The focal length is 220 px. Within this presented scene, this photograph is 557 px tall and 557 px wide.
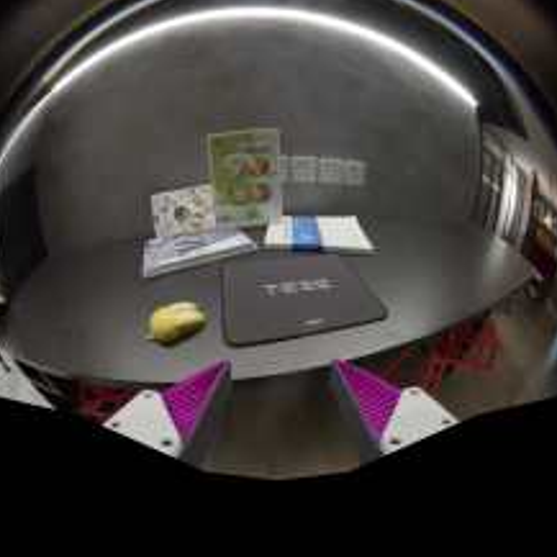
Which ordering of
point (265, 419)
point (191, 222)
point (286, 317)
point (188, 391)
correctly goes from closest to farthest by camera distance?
point (188, 391), point (286, 317), point (191, 222), point (265, 419)

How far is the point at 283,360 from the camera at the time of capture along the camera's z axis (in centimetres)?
30.8

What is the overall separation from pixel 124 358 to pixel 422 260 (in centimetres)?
77.5

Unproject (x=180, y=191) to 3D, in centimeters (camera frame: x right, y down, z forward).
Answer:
(-32.0, -28.6, 64.9)

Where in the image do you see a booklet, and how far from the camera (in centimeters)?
(319, 234), 63.8 centimeters

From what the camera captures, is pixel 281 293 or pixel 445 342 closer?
pixel 281 293

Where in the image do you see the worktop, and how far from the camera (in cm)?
(427, 311), 39.3 cm

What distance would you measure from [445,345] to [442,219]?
26.48 inches

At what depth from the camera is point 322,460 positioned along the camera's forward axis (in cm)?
82.8

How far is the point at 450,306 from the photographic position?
402 millimetres

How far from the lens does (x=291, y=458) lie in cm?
84.9

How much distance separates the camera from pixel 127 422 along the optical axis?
2.48 inches

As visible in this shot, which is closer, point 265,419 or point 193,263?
point 193,263

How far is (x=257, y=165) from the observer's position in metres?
0.616

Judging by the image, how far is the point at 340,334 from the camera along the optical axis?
0.350m

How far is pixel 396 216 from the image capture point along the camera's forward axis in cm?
89.5

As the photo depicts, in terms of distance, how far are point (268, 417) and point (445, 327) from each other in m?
1.046

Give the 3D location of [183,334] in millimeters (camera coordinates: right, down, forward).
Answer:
(-156, 93, 339)

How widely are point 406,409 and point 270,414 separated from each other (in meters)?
1.223

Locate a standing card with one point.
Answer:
[245,168]

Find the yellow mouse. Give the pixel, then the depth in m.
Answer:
(175, 322), 0.318 m
